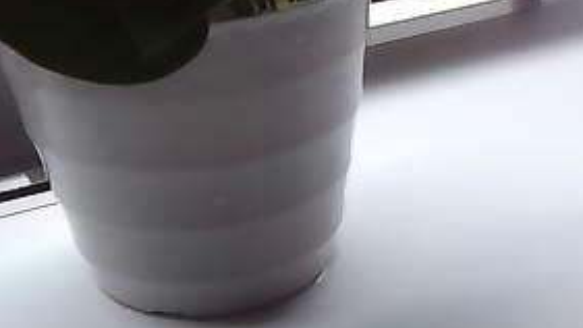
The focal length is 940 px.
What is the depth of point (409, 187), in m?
0.483
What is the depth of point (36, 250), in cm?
44.8
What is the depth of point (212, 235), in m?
0.363
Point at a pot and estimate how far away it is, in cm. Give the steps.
Position in the image: (198, 177)
Opposite edges: (55, 188), (351, 142)
Size in the image = sqrt((351 - 55)^2 + (188 - 142)^2) = 300 px
Real size ≈ 11.9 cm
Distance = focal length * real size / size in the image = 940 * 11.9 / 300 = 37.3 cm
